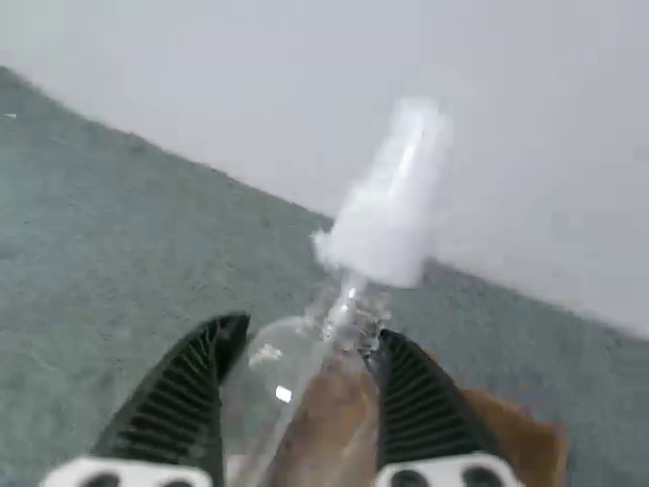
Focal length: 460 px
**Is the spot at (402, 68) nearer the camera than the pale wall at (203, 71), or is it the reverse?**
It's the spot at (402, 68).

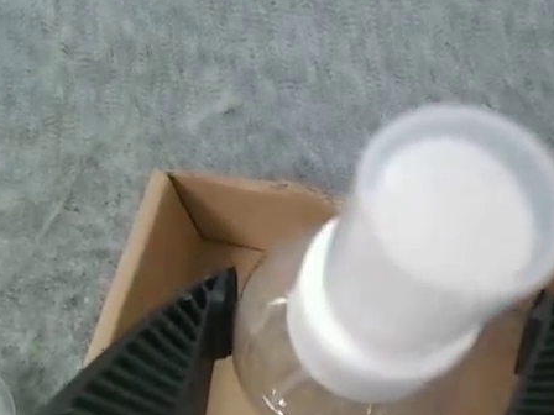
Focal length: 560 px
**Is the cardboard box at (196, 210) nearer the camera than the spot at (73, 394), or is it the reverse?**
It's the spot at (73, 394).

